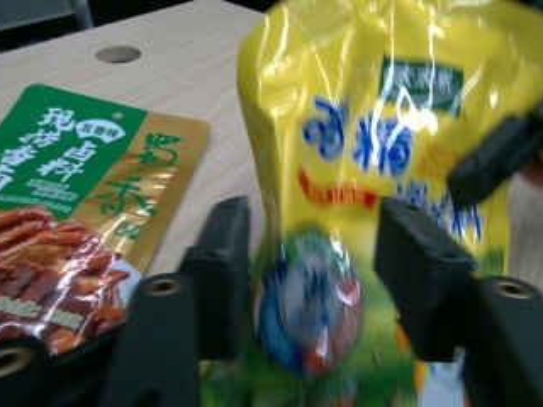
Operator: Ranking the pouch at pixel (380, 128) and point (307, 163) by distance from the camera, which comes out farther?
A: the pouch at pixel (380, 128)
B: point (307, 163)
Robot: A
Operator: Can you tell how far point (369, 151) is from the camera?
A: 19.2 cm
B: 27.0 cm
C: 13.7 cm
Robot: C
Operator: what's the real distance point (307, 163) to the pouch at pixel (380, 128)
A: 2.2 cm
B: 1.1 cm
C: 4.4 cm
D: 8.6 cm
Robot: C
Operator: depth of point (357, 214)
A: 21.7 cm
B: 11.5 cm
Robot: B
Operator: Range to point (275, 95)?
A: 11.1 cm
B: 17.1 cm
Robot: A
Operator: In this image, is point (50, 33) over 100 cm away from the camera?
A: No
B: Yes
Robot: B
